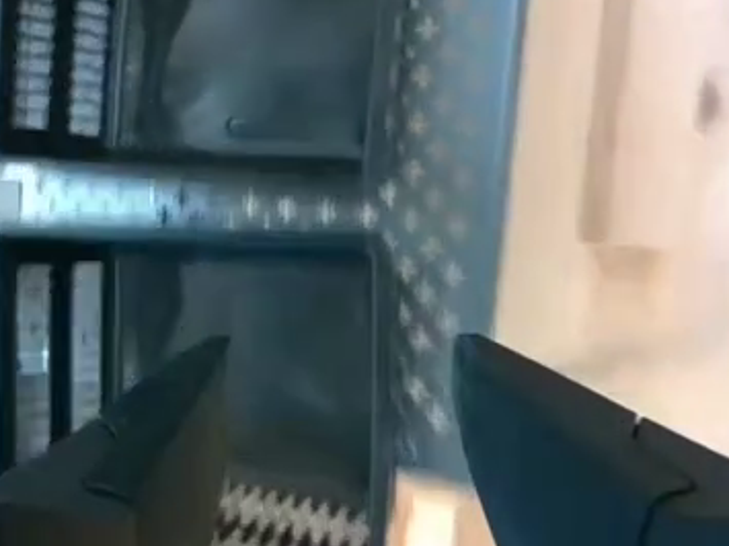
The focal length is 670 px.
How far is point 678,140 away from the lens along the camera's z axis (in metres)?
0.309

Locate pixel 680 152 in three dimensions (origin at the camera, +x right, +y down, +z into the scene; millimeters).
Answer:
(139, -54, 310)

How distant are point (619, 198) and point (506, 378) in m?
0.253

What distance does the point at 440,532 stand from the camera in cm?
36.3

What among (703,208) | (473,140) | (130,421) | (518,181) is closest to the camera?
(130,421)

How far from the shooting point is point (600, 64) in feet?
1.047

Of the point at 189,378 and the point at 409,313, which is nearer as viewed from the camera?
the point at 189,378

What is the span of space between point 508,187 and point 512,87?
0.030 m

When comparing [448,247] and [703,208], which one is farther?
[703,208]

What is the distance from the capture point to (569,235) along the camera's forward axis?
32.9cm

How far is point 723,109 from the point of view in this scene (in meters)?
0.302

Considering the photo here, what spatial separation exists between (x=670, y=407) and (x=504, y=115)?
0.601 ft

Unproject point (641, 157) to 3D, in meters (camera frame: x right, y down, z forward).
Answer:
(0.124, -0.053, 0.315)

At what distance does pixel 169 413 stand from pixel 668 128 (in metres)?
0.295

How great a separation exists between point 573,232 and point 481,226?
5.32 inches

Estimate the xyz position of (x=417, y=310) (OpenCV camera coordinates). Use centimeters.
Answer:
(1.6, 1.2, 21.8)

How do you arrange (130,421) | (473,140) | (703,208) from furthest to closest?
(703,208) → (473,140) → (130,421)

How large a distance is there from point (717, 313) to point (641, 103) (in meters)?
0.098

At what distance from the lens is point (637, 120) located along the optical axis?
1.033ft

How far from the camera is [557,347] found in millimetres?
335

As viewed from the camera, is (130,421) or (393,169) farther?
(393,169)

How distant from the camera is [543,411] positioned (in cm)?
8.2

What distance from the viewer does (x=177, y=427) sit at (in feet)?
0.231
